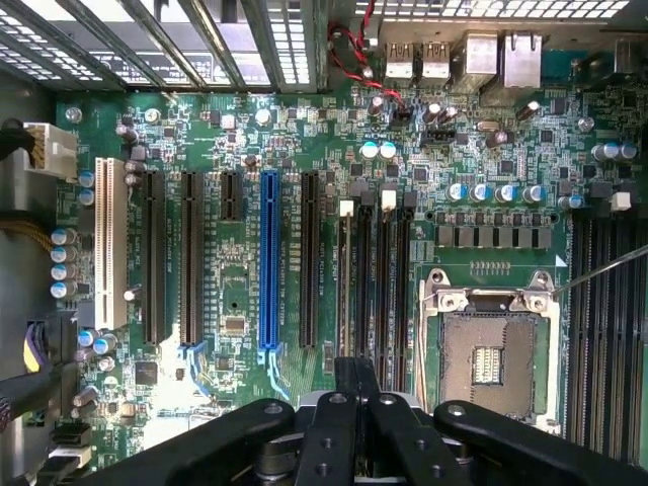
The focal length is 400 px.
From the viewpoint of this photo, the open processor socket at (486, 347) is 210 millimetres away.
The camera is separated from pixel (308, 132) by 209 millimetres.
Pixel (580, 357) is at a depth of 211 millimetres.
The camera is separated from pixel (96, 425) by 213 millimetres.
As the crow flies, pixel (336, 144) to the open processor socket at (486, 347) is 134 millimetres.
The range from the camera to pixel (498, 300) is 209 millimetres.
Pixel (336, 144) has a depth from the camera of 209 millimetres.
